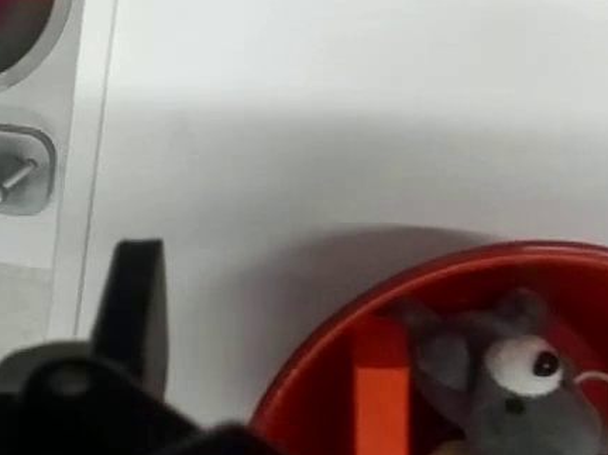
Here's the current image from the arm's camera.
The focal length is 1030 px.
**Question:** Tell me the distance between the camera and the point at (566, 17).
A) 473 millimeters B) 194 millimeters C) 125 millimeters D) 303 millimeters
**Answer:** D

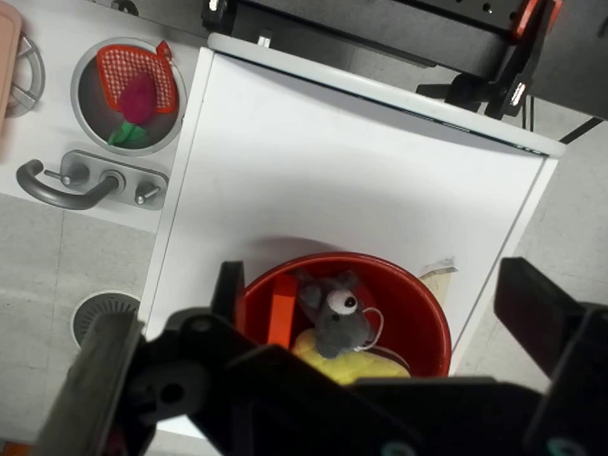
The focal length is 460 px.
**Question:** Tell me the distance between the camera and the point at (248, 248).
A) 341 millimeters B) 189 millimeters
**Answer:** A

